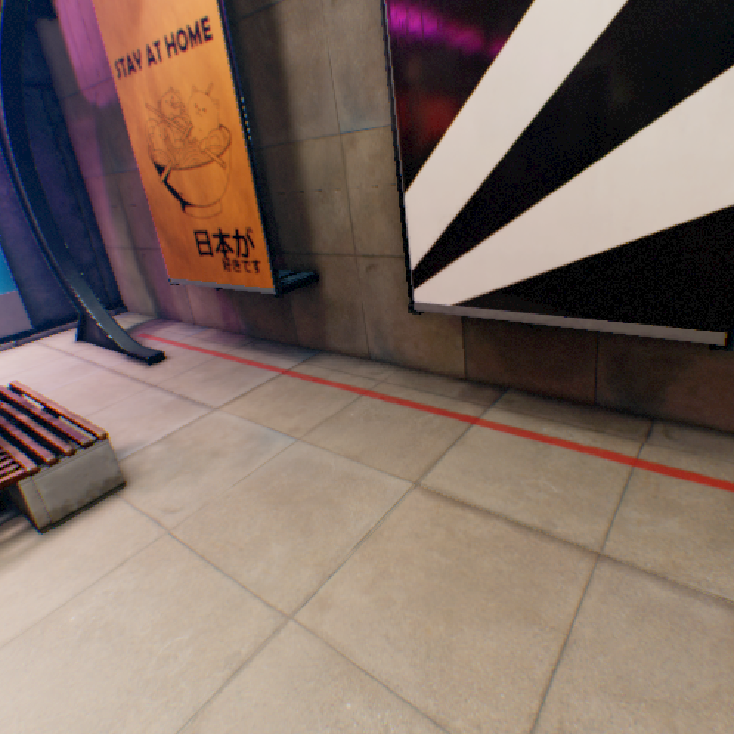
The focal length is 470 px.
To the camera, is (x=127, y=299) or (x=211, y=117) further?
(x=127, y=299)

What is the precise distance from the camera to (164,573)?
12.0 feet

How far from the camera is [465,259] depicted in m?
4.24

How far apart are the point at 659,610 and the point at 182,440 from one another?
4.61 metres

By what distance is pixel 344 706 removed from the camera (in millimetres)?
2659

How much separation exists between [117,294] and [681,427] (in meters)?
11.3

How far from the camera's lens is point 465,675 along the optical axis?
2.71 metres

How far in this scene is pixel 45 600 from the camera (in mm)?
3597

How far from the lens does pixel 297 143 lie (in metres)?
6.02

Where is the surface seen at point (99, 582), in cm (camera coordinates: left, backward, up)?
(199, -368, -159)

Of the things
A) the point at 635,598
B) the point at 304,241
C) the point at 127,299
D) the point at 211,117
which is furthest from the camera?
the point at 127,299

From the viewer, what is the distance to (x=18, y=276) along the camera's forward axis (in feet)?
31.3

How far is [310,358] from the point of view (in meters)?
7.15

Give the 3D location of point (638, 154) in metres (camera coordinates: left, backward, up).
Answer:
(-1.86, -3.10, 1.46)

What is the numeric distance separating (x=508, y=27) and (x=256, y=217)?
356 centimetres

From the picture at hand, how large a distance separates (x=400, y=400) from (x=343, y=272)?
6.66ft

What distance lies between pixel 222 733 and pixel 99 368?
22.0 feet

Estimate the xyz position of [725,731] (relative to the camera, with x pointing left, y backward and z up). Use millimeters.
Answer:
(-1687, -2322, -1699)

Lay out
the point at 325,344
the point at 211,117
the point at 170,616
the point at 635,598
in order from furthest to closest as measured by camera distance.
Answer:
the point at 325,344 → the point at 211,117 → the point at 170,616 → the point at 635,598

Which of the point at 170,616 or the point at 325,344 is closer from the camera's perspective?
the point at 170,616

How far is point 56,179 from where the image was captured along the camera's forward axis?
381 inches

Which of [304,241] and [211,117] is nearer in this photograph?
[211,117]

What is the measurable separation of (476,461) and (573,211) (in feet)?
7.53
